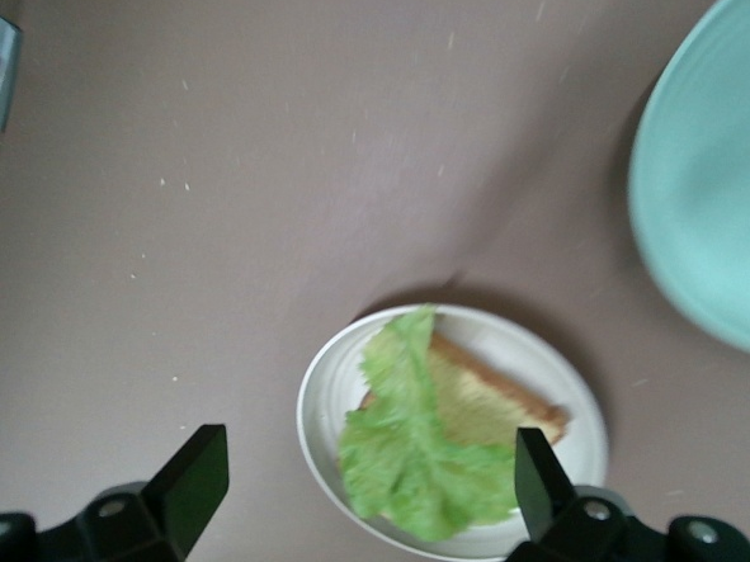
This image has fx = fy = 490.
Is the separation between the lettuce leaf at [438, 486] and the tool tip below 40 cm? -> yes
For the tool to point directly at the mint green plate at [720, 175], does it move up or down in the camera picture? Reply in plain English. -> It's up.
Distance of the mint green plate at [720, 175] from the lens in centimeters? Reply in plain English. -> Depth: 24.1 cm.
If the jaws kept going straight ahead, would they pass within 3 cm of the tan bread slice at [484, 406]? -> no
Teleop check — nudging the hand 6 cm forward, would it still be short of the tan bread slice at [484, 406]? -> yes
Does the mint green plate at [720, 175] sit on the left-hand side of the gripper in this picture? -> no
